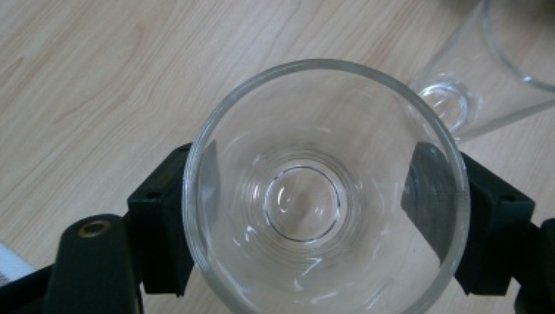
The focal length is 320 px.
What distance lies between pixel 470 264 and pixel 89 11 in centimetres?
30.8

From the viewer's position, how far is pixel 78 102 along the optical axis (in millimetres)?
244

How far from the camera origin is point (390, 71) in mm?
246

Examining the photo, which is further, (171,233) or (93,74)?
(93,74)

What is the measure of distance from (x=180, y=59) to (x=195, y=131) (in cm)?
6.1

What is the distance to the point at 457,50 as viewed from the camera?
6.34 inches

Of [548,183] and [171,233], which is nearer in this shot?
[171,233]

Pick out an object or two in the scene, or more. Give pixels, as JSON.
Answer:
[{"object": "clear drinking glass", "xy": [326, 202]}]

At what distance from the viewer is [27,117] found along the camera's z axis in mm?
242

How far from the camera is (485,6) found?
0.452 feet

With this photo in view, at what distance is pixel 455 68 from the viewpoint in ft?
0.547

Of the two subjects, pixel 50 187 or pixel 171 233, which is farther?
pixel 50 187

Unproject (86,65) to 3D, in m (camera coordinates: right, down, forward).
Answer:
(-0.149, -0.071, 0.250)

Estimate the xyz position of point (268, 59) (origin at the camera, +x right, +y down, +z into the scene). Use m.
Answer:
(-0.007, -0.076, 0.249)

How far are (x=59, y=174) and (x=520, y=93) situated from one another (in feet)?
0.940

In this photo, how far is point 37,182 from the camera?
232 mm

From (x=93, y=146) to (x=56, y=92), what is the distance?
0.055 metres

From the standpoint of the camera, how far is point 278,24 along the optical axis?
0.255 meters
